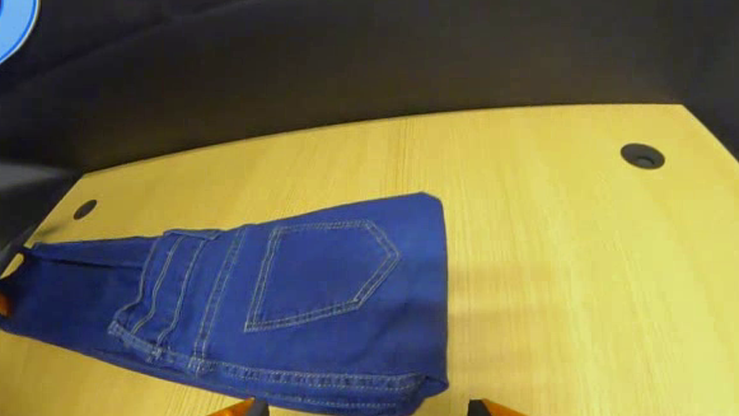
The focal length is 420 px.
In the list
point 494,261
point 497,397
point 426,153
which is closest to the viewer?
point 497,397

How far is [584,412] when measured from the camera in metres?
0.212

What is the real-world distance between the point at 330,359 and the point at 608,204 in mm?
301

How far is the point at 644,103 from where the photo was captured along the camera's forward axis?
46.0cm

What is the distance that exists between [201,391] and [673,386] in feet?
1.200

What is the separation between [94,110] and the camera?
52.8 centimetres

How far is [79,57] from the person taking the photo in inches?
17.22

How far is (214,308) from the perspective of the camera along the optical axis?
310 millimetres

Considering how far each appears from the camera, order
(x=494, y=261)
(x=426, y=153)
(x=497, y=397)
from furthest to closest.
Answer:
(x=426, y=153) → (x=494, y=261) → (x=497, y=397)

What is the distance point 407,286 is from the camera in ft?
0.956

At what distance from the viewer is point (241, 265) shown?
342 millimetres

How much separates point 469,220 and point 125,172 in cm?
63.9

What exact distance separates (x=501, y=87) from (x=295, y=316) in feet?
1.311

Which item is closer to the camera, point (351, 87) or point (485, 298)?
point (485, 298)

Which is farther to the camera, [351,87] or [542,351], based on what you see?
[351,87]

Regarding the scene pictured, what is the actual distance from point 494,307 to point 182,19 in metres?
0.491

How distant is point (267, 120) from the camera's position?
1.838 feet

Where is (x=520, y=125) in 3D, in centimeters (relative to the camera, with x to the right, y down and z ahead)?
(19.0, -12.0, 47.8)

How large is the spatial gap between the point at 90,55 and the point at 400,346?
572 millimetres

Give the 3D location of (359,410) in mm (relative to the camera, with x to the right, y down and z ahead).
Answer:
(-6, 153, 242)

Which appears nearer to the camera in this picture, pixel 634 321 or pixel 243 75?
pixel 634 321

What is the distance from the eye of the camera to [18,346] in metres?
0.369

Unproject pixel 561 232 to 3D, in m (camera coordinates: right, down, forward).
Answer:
(0.173, 0.022, 0.337)
